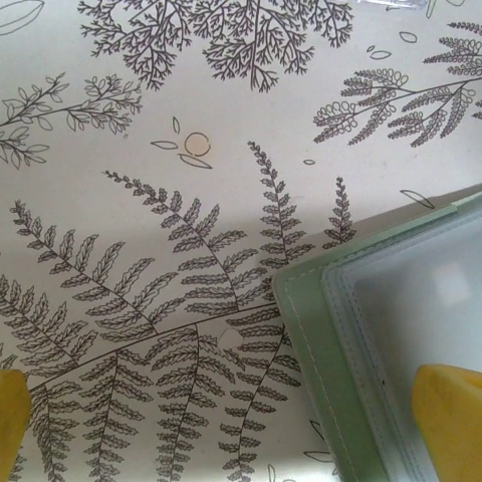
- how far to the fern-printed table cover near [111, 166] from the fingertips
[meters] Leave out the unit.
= 0.069
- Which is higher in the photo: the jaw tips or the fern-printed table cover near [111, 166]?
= the fern-printed table cover near [111, 166]
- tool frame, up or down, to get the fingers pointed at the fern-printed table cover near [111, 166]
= up
